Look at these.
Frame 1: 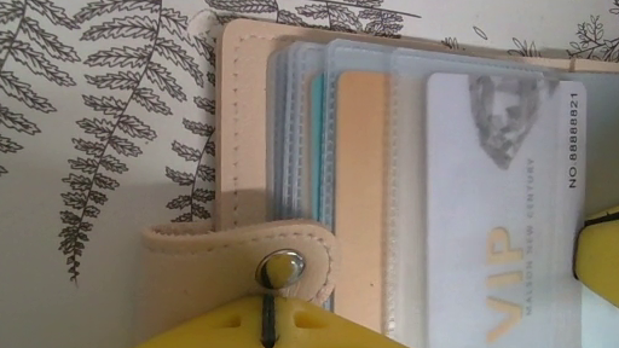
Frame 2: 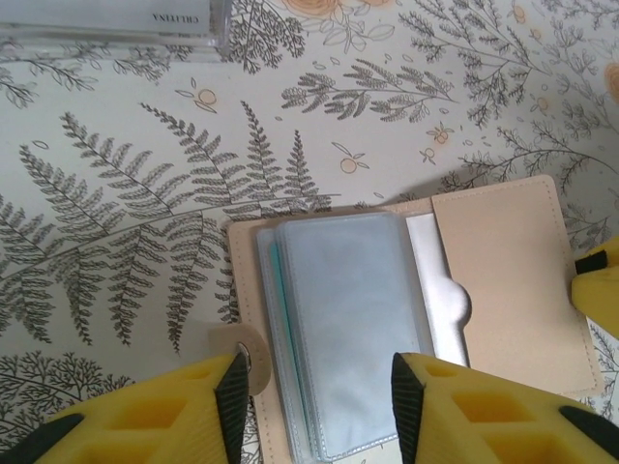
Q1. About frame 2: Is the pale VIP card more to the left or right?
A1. left

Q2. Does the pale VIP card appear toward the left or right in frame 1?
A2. right

